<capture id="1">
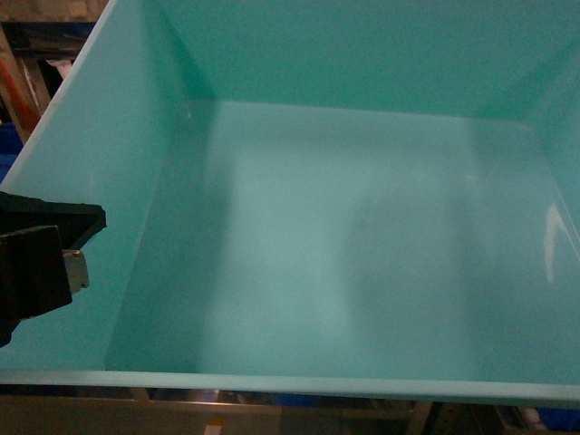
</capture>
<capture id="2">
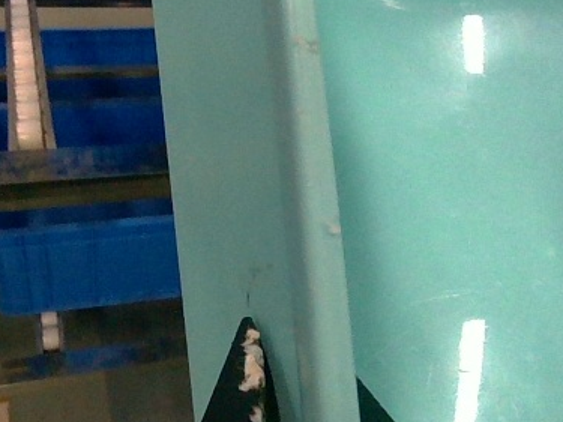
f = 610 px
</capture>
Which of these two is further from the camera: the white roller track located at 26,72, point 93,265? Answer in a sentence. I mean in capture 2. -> Point 93,265 is deeper.
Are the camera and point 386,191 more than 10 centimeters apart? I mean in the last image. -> Yes
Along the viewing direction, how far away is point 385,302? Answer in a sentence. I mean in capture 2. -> Point 385,302 sits about 17.9 centimeters away.
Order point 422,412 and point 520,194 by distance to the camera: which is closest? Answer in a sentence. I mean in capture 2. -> Point 422,412 is closer to the camera.
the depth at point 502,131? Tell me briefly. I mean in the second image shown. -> Roughly 20.9 centimeters from the viewpoint.
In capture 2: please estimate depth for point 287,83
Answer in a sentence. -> That's 6.5 centimeters.
